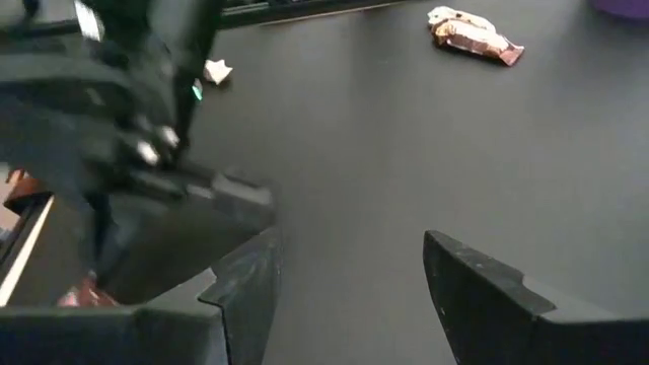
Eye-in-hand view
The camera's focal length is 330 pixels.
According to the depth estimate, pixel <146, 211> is 189 millimetres from the camera.
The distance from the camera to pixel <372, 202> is 254 millimetres.
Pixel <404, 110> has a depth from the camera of 320 millimetres.
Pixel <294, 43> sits 426 millimetres from the camera.
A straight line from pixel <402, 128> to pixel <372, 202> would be 89 millimetres long.
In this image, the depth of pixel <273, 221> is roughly 253 millimetres.
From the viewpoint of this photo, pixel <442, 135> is 292 millimetres away.
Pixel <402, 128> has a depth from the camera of 303 millimetres.
